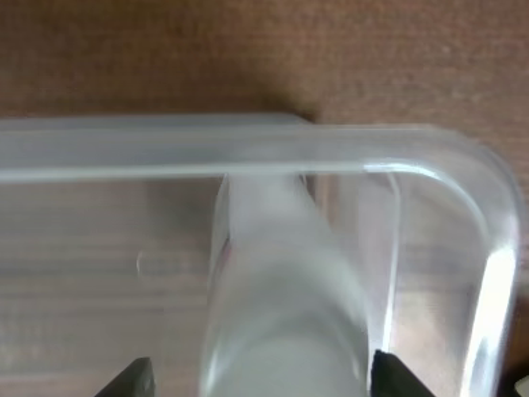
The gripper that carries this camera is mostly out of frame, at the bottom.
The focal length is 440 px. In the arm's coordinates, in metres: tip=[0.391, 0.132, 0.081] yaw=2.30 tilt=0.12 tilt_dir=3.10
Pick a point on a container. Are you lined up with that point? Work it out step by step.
Container: at (14, 231)
Spot straight below the gripper: (229, 232)
Error right in the image: about -0.084 m
Error up in the image: about 0.002 m
Image right, in the arm's axes = (cos(yaw), sin(yaw)) = (cos(2.30), sin(2.30)) = (-0.666, 0.746)
Image up, in the arm's axes = (-sin(yaw), cos(yaw)) = (-0.746, -0.666)
Move = error right * image right + error up * image up = -0.084 * (-0.666, 0.746) + 0.002 * (-0.746, -0.666) = (0.054, -0.064) m
Target = tip + move = (0.391, 0.132) + (0.054, -0.064) = (0.445, 0.068) m
Distance to move = sqrt(0.054^2 + (-0.064)^2) = 0.084 m
Lined up (within 0.02 m)? 0.084 >= 0.02, so no
